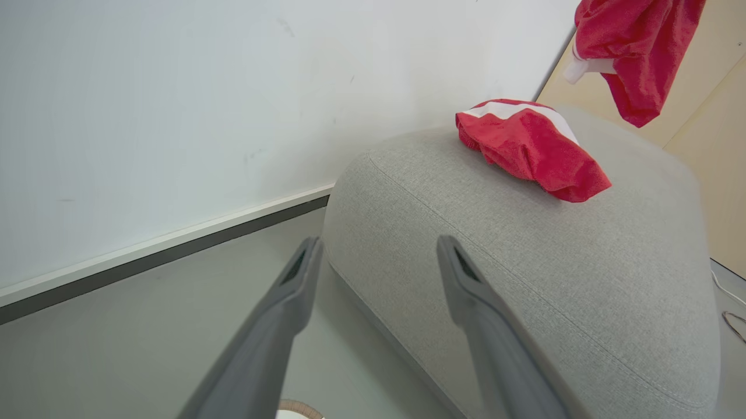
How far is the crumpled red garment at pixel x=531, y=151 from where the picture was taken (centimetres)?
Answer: 37.3
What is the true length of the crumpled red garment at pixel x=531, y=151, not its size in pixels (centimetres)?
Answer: 22.8
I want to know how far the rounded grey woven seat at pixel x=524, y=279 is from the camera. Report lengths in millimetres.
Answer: 326
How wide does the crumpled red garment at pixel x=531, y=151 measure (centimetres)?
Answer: 10.5
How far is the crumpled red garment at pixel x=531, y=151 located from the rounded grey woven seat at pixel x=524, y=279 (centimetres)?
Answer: 17.0
